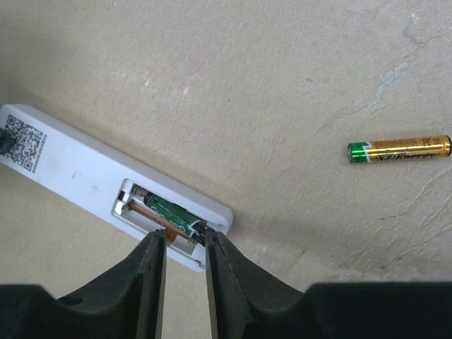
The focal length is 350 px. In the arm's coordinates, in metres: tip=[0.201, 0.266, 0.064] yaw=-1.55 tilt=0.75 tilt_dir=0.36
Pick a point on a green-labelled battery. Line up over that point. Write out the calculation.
Green-labelled battery: at (190, 224)
Spot straight below the gripper: (206, 217)
Gap right in the picture ~ -0.008 m
Gap up in the picture ~ -0.004 m
Picture right, in the arm's axes = (cos(yaw), sin(yaw)) = (cos(-1.55), sin(-1.55)) = (0.021, -1.000)
Picture up, in the arm's axes = (-sin(yaw), cos(yaw)) = (1.000, 0.021)
Move = gap right * picture right + gap up * picture up = -0.008 * (0.021, -1.000) + (-0.004) * (1.000, 0.021) = (-0.004, 0.008) m
Target = tip + move = (0.201, 0.266) + (-0.004, 0.008) = (0.197, 0.274) m
Length of the move = sqrt((-0.004)**2 + 0.008**2) = 0.009 m
Lined up before moving (within 0.02 m)? 0.009 < 0.02, so yes
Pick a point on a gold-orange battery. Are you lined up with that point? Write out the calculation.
Gold-orange battery: at (429, 147)
Spot straight below the gripper: (206, 217)
Gap right in the picture ~ 0.102 m
Gap up in the picture ~ 0.037 m
Picture right, in the arm's axes = (cos(yaw), sin(yaw)) = (cos(-1.55), sin(-1.55)) = (0.021, -1.000)
Picture up, in the arm's axes = (-sin(yaw), cos(yaw)) = (1.000, 0.021)
Move = gap right * picture right + gap up * picture up = 0.102 * (0.021, -1.000) + 0.037 * (1.000, 0.021) = (0.039, -0.101) m
Target = tip + move = (0.201, 0.266) + (0.039, -0.101) = (0.240, 0.165) m
Length of the move = sqrt(0.039**2 + (-0.101)**2) = 0.108 m
Lined up (within 0.02 m)? 0.108 >= 0.02, so no
